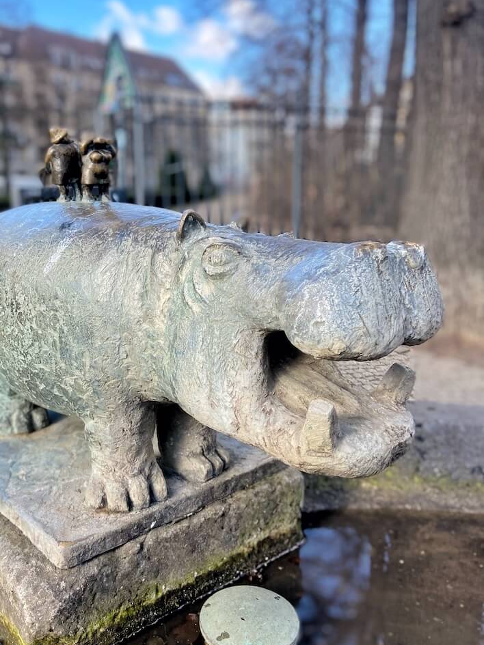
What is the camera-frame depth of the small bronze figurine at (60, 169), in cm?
205.3
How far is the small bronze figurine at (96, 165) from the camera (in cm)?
204.9
